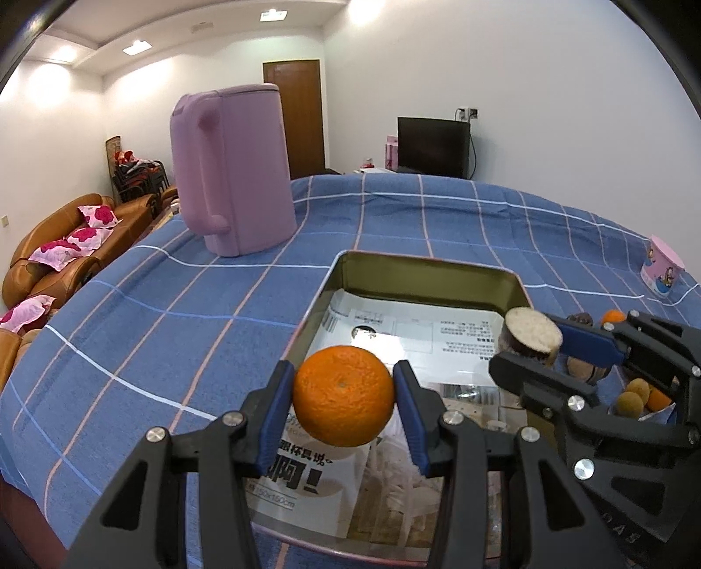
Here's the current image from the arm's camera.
closer to camera: the metal tray @ (x=420, y=261) or point (x=118, y=239)?
Answer: metal tray @ (x=420, y=261)
Camera-to-pink kettle @ (x=231, y=171) range in cm? Digits only.
Answer: 26.3
Give me the depth of point (x=375, y=86). Give it in cm. Digits only.
Answer: 209.9
Is the blue checked tablecloth @ (x=175, y=306) or is point (x=195, y=457) the farther one from the camera?
Answer: blue checked tablecloth @ (x=175, y=306)
Tell me the distance from the viewpoint to point (x=197, y=305). Give it in cm. Digits only.
Answer: 23.6
